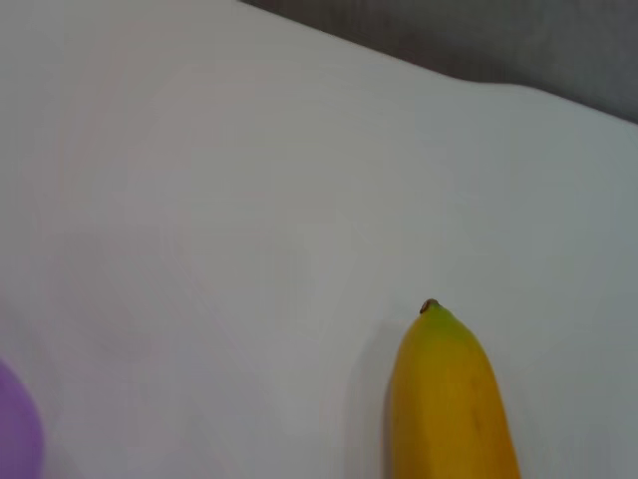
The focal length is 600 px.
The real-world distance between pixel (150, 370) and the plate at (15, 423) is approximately 44 mm.
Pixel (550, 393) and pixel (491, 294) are 51 mm apart.
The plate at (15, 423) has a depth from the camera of 196 mm.
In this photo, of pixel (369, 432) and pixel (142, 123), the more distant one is pixel (142, 123).
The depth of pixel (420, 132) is 357 mm.
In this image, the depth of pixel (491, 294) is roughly 275 mm.
